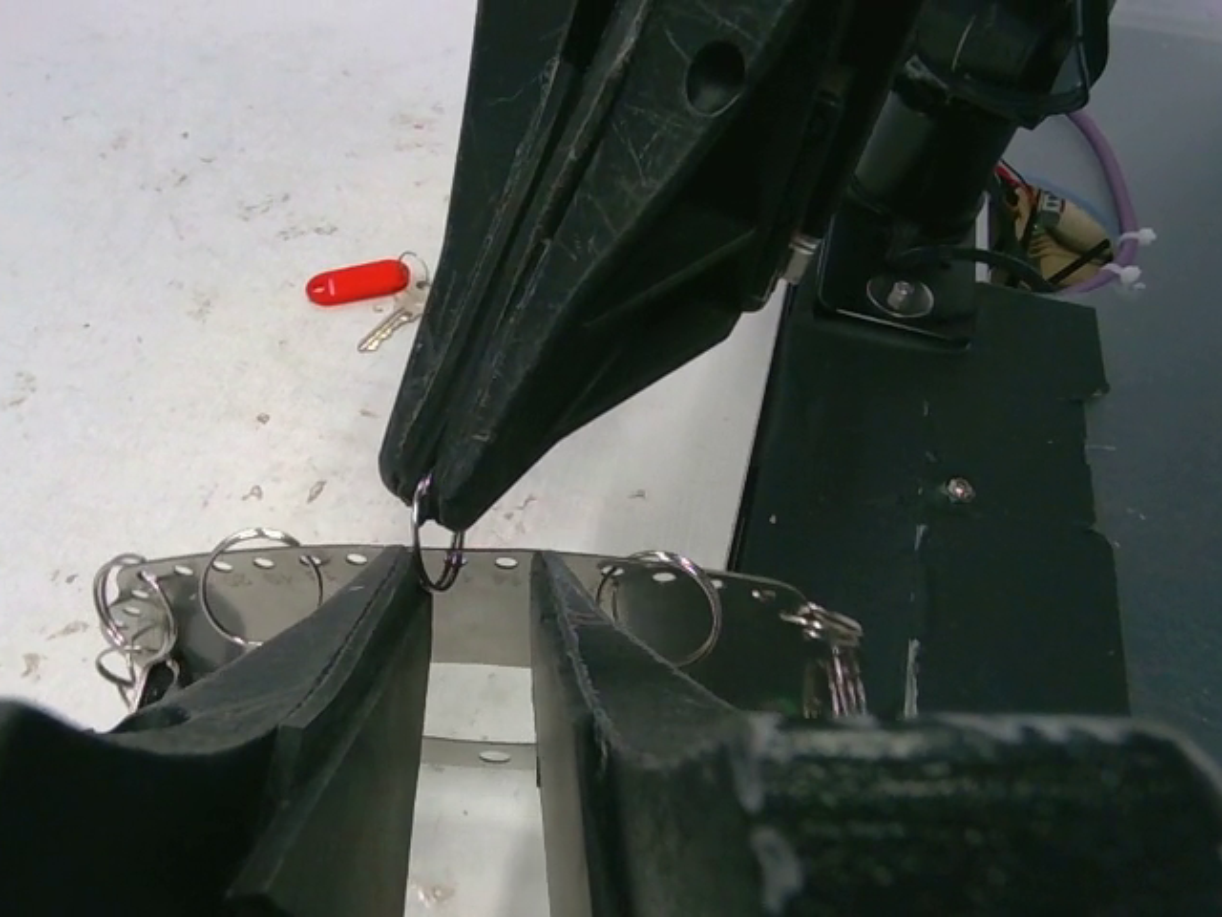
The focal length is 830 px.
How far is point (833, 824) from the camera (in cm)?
3.0
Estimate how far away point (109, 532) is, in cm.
30.9
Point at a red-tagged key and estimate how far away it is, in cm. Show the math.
Location: (361, 281)
Edge pixels: (306, 292), (409, 273)
Span in the image = √((409 − 306)² + (292 − 273)²) = 105 px
Physical span ≈ 4.9 cm
Depth = focal length × physical span ÷ span in the image = 830 × 4.9 ÷ 105 = 38.7 cm
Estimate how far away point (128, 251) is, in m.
0.404
